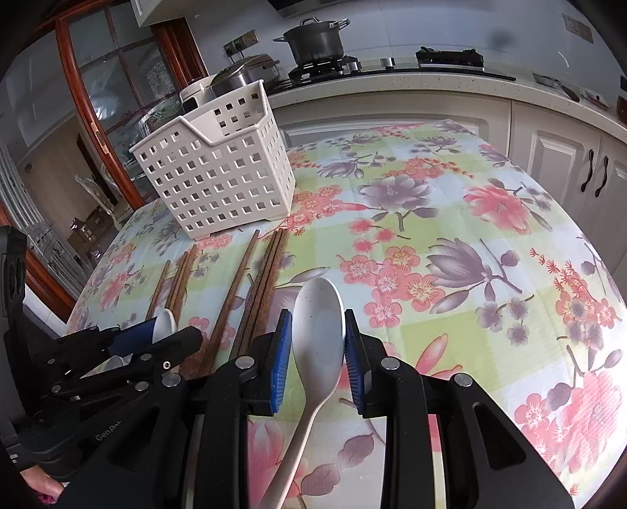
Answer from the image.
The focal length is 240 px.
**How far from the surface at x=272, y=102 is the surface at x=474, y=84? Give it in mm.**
approximately 540 mm

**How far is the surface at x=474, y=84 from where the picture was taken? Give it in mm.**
approximately 327 mm

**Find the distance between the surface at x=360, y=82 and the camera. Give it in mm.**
approximately 455 mm

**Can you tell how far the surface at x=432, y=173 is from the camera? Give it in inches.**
approximately 10.1 in

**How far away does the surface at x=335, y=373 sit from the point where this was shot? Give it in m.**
approximately 0.104 m

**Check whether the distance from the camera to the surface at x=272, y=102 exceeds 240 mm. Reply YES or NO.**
YES

